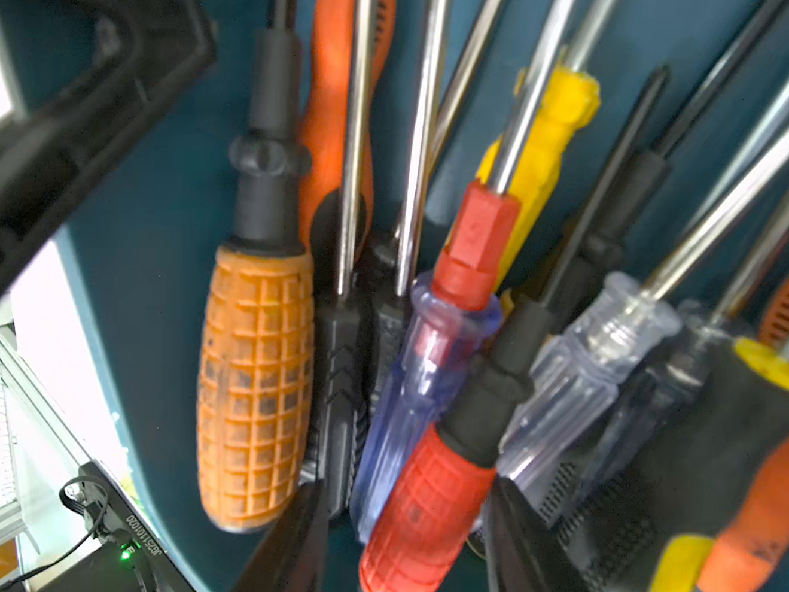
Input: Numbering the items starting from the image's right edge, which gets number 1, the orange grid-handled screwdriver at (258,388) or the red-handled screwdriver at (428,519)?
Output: the red-handled screwdriver
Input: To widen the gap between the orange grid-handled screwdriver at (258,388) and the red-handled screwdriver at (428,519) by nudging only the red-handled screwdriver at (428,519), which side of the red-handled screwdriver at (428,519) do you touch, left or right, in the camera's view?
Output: left
